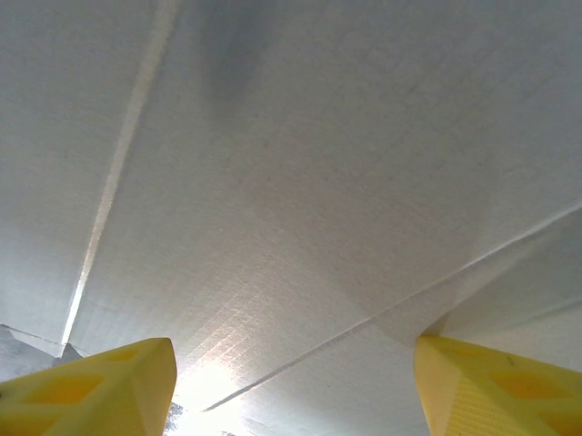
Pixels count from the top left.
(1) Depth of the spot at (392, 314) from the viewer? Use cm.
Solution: 9.0
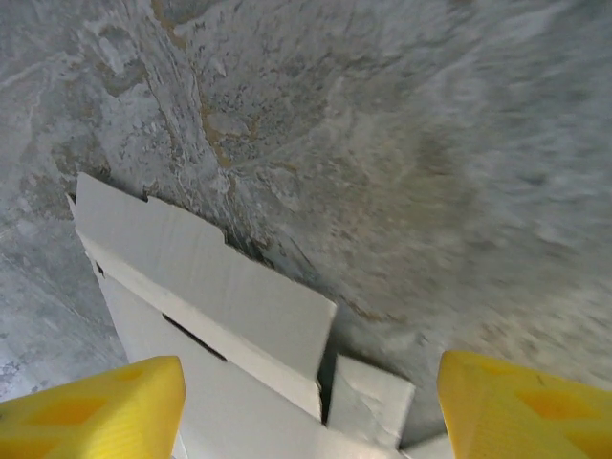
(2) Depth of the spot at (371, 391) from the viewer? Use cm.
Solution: 11.9
